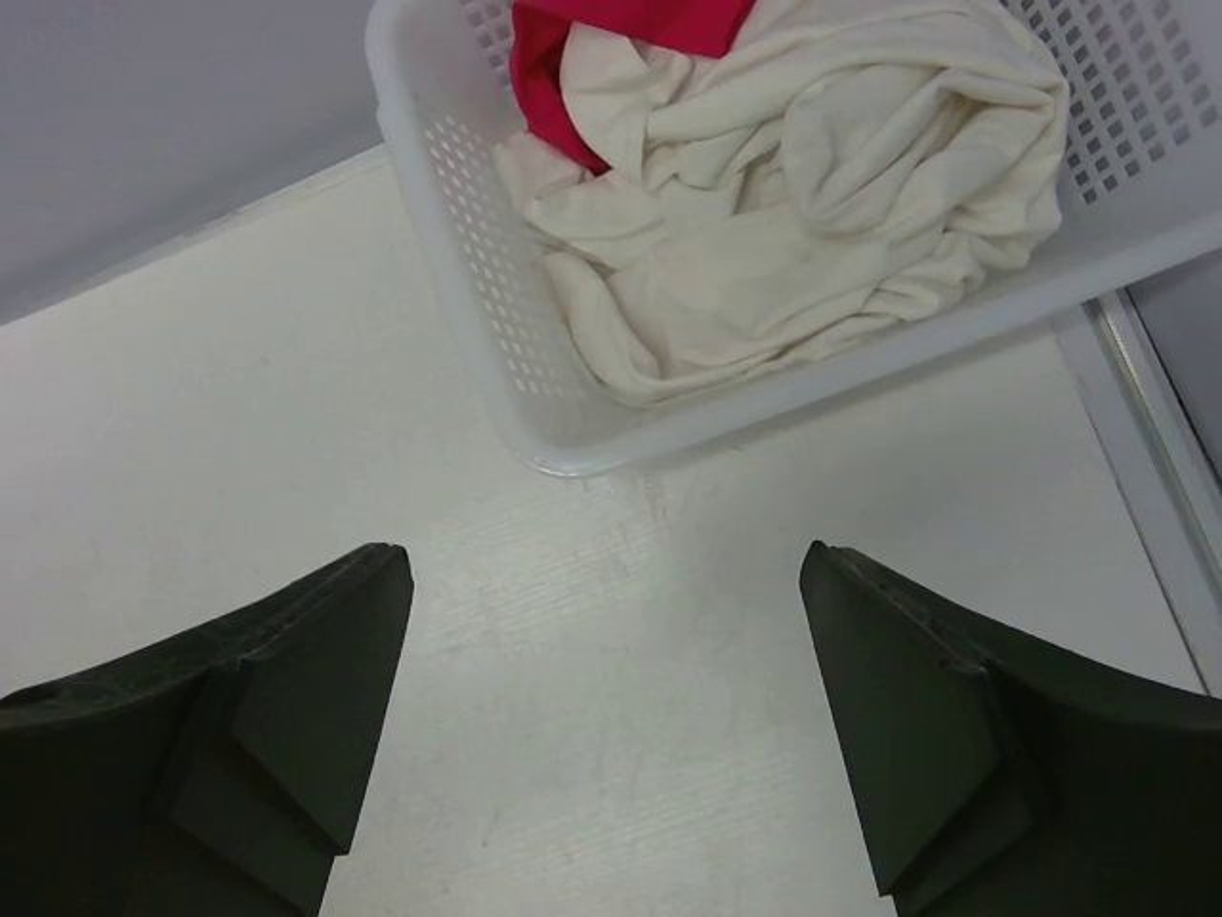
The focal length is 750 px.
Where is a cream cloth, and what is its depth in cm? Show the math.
Position in the image: (812, 190)
Endpoints: (540, 234), (1068, 94)
Size in the image = √((1068 − 540)² + (234 − 94)²) = 546 px
Actual size ≈ 25.8 cm
Depth = focal length × actual size ÷ size in the image = 750 × 25.8 ÷ 546 = 35.4 cm
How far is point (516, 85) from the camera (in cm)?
37.9
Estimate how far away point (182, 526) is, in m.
0.470
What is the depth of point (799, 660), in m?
0.407
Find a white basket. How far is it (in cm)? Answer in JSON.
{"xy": [1138, 58], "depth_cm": 33.7}
